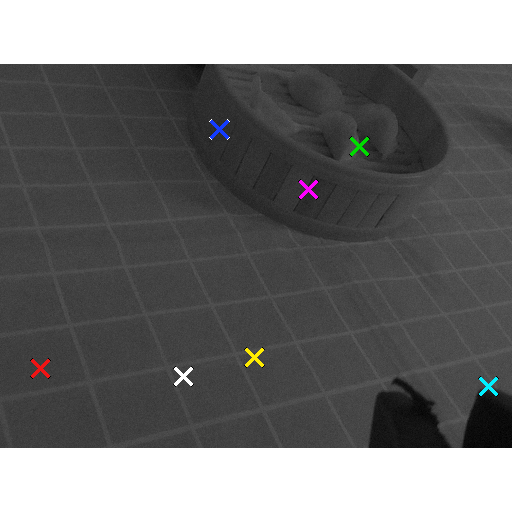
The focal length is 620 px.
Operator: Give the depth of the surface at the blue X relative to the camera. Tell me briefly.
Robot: About 495 mm.
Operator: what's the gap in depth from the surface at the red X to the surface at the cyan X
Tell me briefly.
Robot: About 148 mm further away.
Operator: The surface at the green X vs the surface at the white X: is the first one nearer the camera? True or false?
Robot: False
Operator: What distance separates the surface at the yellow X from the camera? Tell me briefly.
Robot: Somewhere near 402 mm.
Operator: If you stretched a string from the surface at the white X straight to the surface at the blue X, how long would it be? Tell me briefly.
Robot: About 214 mm.
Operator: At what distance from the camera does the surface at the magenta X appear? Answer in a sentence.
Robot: I'd say 482 mm.
